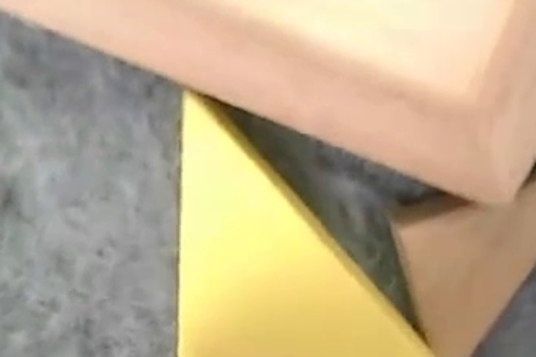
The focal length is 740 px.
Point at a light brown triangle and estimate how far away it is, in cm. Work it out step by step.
Position in the image: (470, 253)
Opposite edges: (442, 199), (534, 264)
Size in the image = √((534 - 442)² + (264 - 199)²) = 113 px
Physical size ≈ 1.9 cm
Depth = focal length · physical size / size in the image = 740 · 1.9 / 113 = 12.4 cm
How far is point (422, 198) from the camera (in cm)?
12.9
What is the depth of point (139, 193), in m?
0.129
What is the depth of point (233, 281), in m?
0.127
